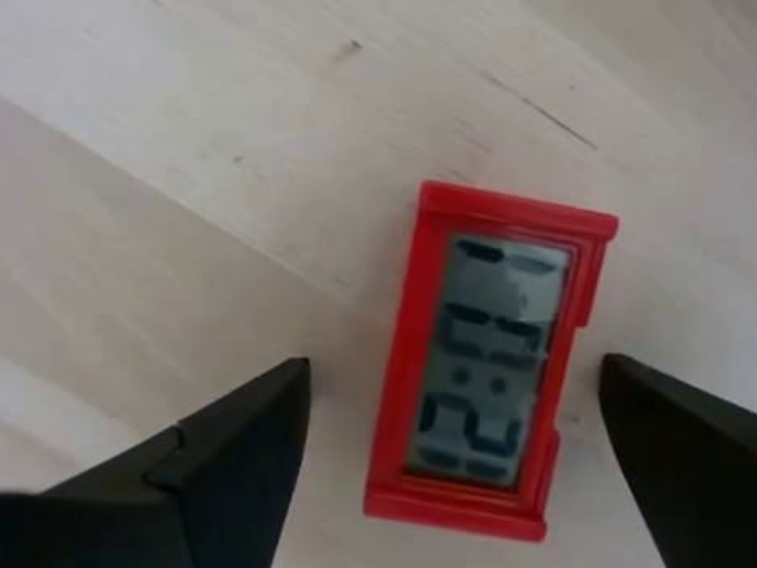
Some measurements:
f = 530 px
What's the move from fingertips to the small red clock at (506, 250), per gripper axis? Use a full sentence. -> It needs 5 mm to the right, 32 mm up and 12 mm back.
